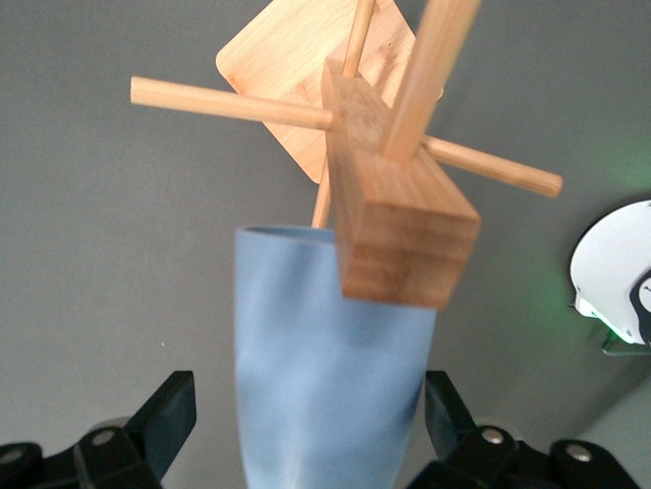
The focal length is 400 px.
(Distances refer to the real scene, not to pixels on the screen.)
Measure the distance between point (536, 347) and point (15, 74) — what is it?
2.297 ft

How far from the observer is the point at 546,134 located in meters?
0.41

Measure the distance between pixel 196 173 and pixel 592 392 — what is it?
2.198ft

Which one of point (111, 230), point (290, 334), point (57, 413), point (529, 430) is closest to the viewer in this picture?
point (290, 334)

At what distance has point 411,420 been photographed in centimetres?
14.8

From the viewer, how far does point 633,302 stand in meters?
0.40

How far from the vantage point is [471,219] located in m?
0.08

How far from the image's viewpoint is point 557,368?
589 millimetres

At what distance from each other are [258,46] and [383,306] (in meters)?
0.32

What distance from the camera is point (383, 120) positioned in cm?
15.6

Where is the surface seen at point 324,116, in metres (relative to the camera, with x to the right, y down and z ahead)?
(-0.002, -0.061, 0.186)

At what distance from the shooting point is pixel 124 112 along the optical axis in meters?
0.39

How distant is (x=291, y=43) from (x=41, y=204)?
0.33 m

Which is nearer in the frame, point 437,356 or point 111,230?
point 111,230

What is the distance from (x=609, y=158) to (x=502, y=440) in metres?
0.45

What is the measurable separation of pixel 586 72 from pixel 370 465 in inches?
16.62

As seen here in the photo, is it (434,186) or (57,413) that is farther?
(57,413)

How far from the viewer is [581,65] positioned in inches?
14.95

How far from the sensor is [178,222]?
0.45 metres

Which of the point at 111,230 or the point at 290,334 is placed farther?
the point at 111,230

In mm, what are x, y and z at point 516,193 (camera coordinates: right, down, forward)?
(213, -60, 445)

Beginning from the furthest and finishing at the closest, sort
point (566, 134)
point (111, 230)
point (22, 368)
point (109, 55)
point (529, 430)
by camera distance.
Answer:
point (529, 430), point (22, 368), point (111, 230), point (566, 134), point (109, 55)

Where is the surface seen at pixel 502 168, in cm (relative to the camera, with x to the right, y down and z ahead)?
(8.2, -3.6, 18.5)
